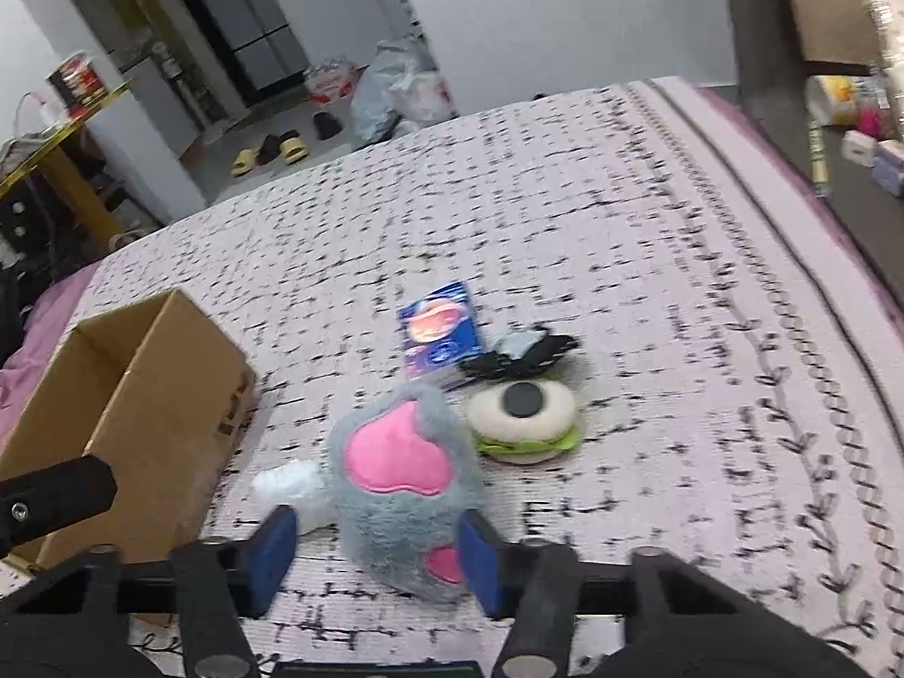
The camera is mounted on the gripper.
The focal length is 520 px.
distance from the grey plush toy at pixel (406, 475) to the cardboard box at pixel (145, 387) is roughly 17.1 cm
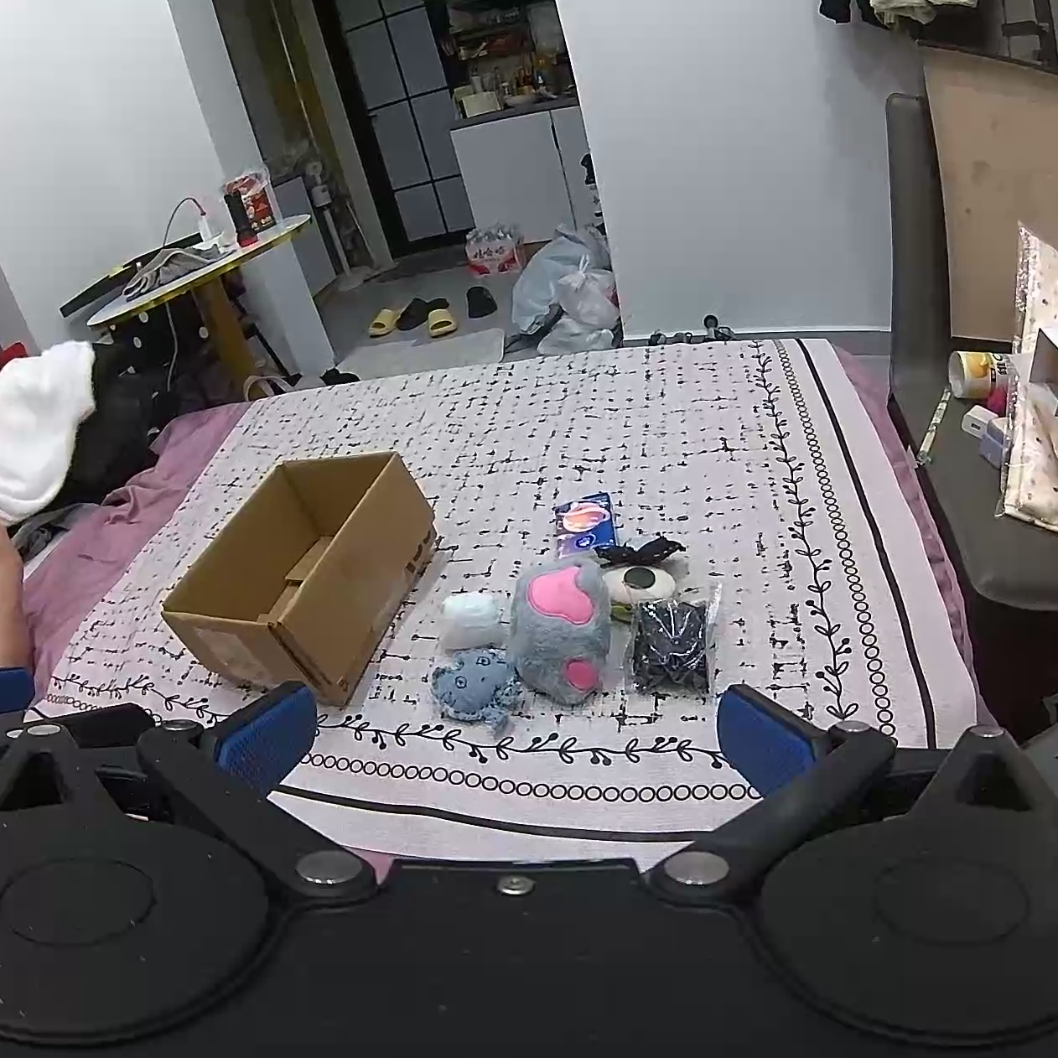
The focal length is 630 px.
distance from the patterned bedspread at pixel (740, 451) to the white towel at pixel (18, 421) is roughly 115.2 cm
